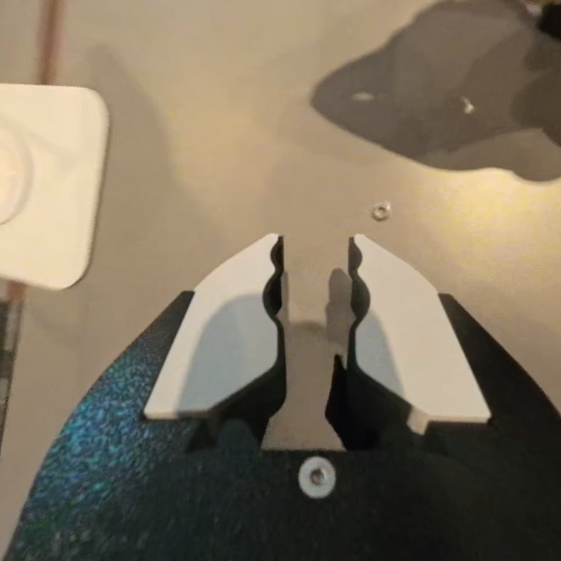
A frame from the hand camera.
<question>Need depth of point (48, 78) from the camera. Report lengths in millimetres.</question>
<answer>286 millimetres</answer>
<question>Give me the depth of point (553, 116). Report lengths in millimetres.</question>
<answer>156 millimetres</answer>
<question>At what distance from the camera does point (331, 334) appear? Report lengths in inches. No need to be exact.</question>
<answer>8 inches</answer>
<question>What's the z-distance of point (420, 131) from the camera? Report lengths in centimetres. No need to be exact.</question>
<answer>18 centimetres</answer>
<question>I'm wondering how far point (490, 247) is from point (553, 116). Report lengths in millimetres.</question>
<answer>82 millimetres</answer>
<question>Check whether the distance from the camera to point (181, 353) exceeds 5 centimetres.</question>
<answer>yes</answer>
